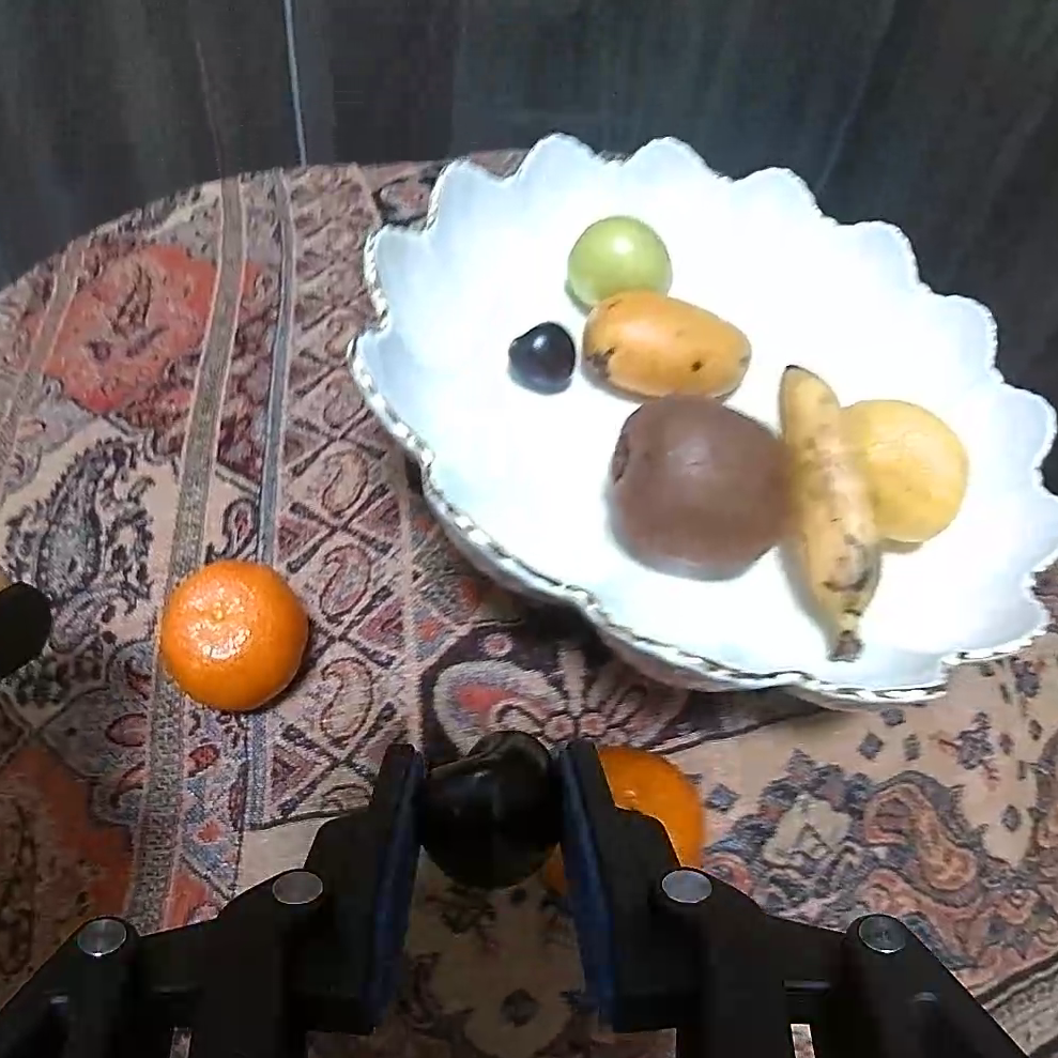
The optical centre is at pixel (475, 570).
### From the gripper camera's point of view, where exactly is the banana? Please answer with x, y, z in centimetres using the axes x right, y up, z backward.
(11.2, 2.6, -19.5)

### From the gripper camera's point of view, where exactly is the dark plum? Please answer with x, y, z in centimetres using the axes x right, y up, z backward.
(0.0, -3.8, -10.6)

